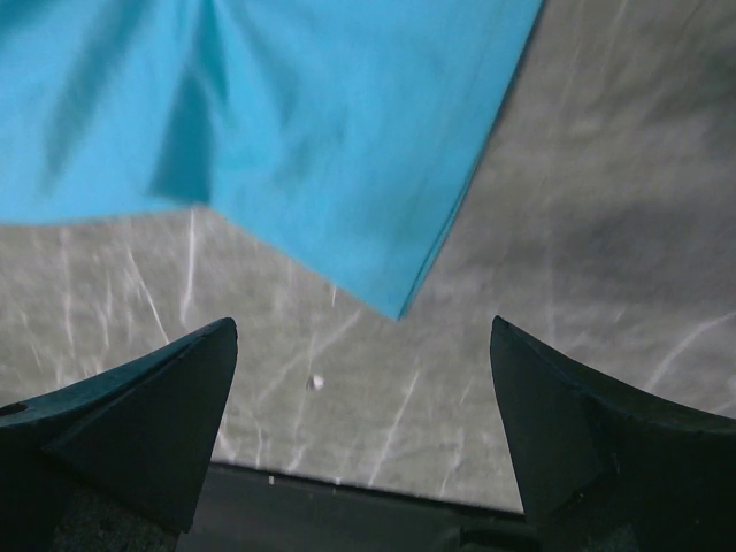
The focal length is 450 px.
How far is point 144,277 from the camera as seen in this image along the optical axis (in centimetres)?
24.3

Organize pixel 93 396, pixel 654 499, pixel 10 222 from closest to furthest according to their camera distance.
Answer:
pixel 654 499
pixel 93 396
pixel 10 222

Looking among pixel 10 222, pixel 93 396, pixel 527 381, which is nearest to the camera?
pixel 93 396

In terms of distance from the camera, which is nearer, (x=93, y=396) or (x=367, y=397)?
(x=93, y=396)

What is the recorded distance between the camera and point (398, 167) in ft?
0.579

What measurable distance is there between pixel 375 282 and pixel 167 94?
0.395 ft

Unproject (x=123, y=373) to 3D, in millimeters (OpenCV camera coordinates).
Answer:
(-54, 21, 96)

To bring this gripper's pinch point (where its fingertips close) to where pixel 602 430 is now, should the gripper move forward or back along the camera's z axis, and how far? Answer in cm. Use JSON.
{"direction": "back", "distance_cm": 7.6}

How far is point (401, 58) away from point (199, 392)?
12.8 cm

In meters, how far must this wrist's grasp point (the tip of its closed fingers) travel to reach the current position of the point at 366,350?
0.072

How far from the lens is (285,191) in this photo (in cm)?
19.5

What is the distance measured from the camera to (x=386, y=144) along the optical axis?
0.174m

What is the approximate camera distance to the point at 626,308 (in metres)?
0.174

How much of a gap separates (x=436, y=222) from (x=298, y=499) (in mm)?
203

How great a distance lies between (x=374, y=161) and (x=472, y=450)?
0.149 m

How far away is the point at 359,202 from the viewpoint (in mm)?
187

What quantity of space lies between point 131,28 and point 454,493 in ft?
0.880

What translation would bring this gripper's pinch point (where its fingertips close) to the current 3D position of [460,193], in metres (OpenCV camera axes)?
(0.037, -0.049, 0.025)

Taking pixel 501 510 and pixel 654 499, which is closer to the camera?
pixel 654 499

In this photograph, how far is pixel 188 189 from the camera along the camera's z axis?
0.197 meters

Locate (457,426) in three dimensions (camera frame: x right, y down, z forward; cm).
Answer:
(3.9, 7.5, 22.2)

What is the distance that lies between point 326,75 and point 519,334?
0.386 feet

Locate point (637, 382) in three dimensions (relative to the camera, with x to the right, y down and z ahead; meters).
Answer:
(0.108, 0.045, 0.185)

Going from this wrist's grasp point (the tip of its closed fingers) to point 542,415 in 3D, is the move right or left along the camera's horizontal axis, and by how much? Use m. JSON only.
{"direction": "right", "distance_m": 0.042}

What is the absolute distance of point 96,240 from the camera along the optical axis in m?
0.242

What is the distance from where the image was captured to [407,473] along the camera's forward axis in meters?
0.246
